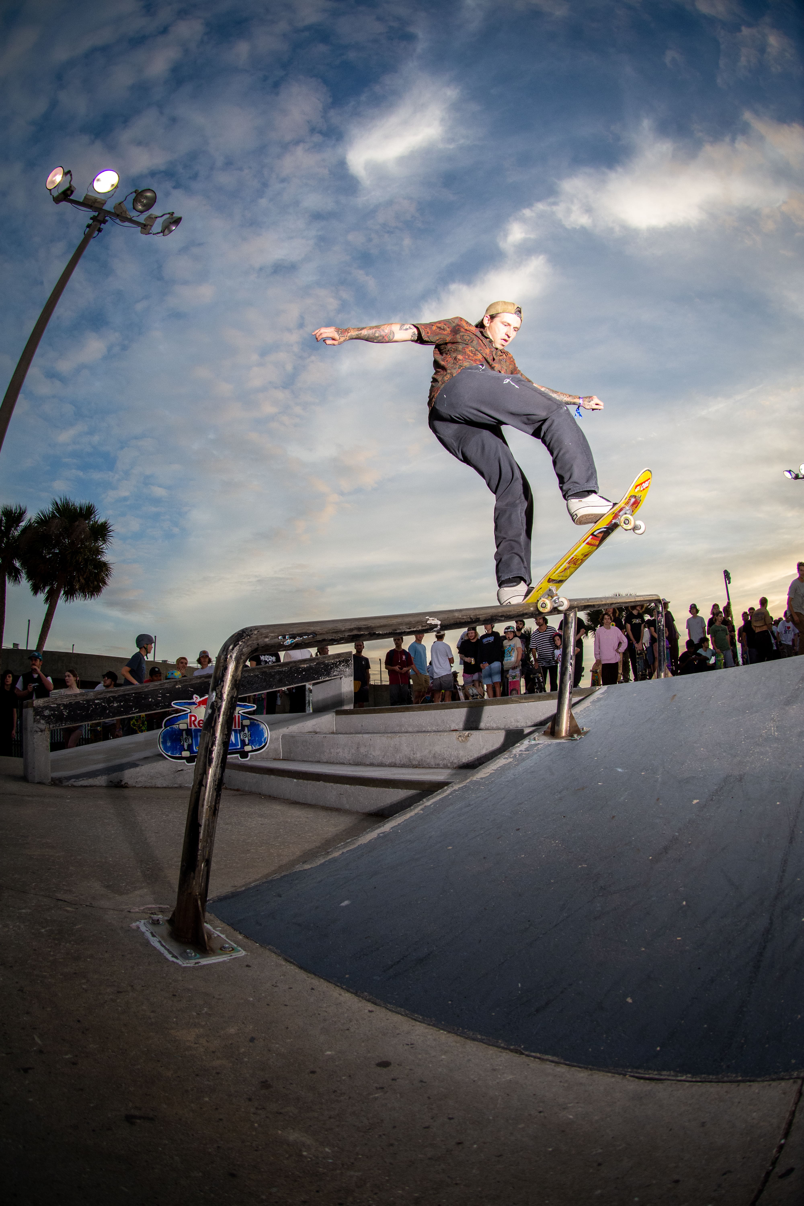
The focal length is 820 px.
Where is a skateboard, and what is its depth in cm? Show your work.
Location: (590, 544)
Edge pixels: (536, 608), (650, 470)
Span in pixels = sqrt((650 - 536)**2 + (608 - 470)**2) = 179 px
True span ~ 76.0 cm
Depth = focal length * true span / span in pixels = 820 * 76.0 / 179 = 348.2 cm
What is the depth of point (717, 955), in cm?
173.7
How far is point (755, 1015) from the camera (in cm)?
161.6
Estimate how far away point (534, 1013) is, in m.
1.708
